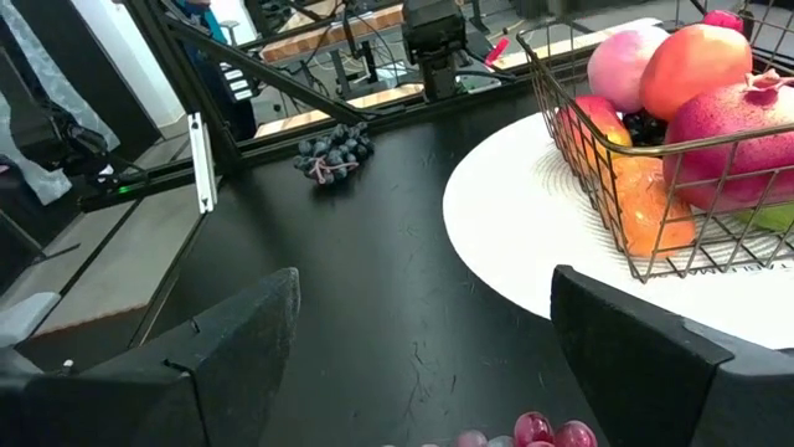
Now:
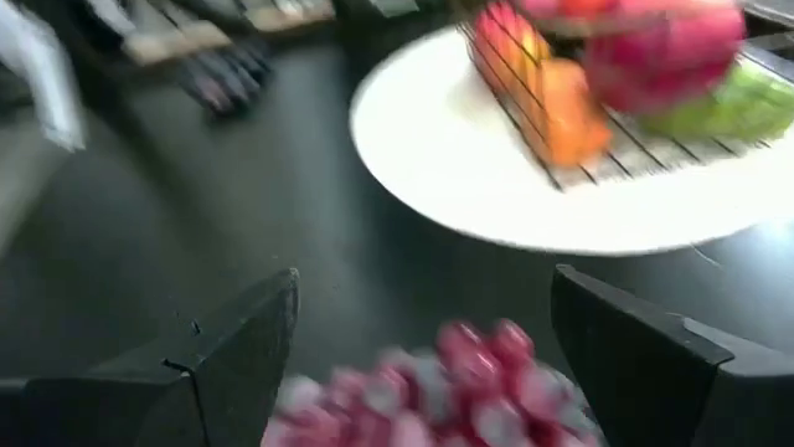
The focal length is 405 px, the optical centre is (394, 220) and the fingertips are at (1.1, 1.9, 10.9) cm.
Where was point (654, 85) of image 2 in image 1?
[736, 190]
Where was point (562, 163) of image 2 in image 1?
[641, 254]
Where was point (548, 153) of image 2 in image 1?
[626, 243]
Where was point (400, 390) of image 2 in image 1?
out of view
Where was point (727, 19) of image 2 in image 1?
out of view
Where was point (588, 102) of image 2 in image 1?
[670, 199]
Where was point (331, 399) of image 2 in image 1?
out of view
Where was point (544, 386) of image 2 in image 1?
out of view
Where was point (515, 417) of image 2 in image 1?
out of view
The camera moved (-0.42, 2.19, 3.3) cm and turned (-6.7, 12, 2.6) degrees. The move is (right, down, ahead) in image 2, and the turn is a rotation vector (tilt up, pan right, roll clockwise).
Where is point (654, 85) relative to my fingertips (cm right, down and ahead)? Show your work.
Same point in image 1: (736, 190)
Lens distortion: small
Without the rotation = (736, 190) rotated by (6.7, -12, -2.6) degrees = (613, 137)
Shift in y = 137 - 85 = 52 px
Pixels from centre = 137 - 220 = -83 px
Depth = (focal length × move down - pixels from centre × move ahead) / shift = (405 × 2.19 - (-83) × 3.3) / 52 = (886.95 - (-273.9)) / 52 = 1160.85 / 52 = 22.3 cm
Right of the camera ≈ 14.6 cm
Down from the camera ≈ -7.6 cm
Offset = (right, down, depth) - fingertips = (14.6, -7.6, 22.3) - (1.1, 1.9, 10.9) = (13.5, -9.5, 11.4) cm
Between the fingers? no
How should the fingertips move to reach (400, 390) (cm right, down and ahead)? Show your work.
Same point in image 1: out of view, so can't triangulate
Estimated depth ≈ 16.6 cm
Right of the camera = (x - centre x) × depth / focal length = (400 - 394) × 16.6 / 405 = 0.2 cm
Down from the camera = (y - centre y) × depth / focal length = (390 - 220) × 16.6 / 405 = 7.0 cm
Offset = (right, down, depth) - fingertips = (0.2, 7.0, 16.6) - (1.1, 1.9, 10.9) = (-0.9, 5.1, 5.7) cm
Between the fingers? no
